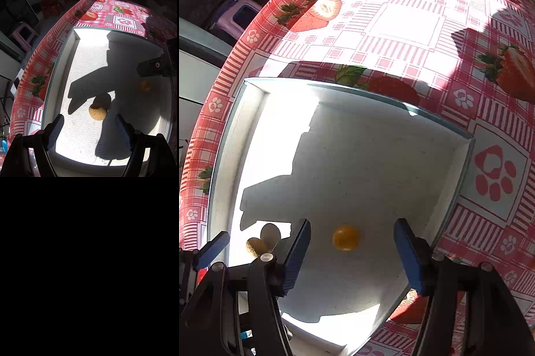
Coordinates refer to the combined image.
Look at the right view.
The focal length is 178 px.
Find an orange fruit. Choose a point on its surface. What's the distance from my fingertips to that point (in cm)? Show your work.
Where the fingertips would meet: at (353, 226), depth ≈ 12.9 cm
Orange fruit: at (345, 237), depth ≈ 12.5 cm
Ahead = object depth - fingertip depth = 12.5 - 12.9 = -0.4 cm
Right of the fingertips ≈ -0.5 cm
Down from the fingertips ≈ 0.7 cm
Total distance = sqrt(ahead^2 + right^2 + down^2) = sqrt((-0.4)^2 + (-0.5)^2 + 0.7^2) = 0.9 cm
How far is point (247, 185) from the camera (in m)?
0.17
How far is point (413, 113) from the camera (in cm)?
10.2
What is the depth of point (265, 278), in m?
0.06
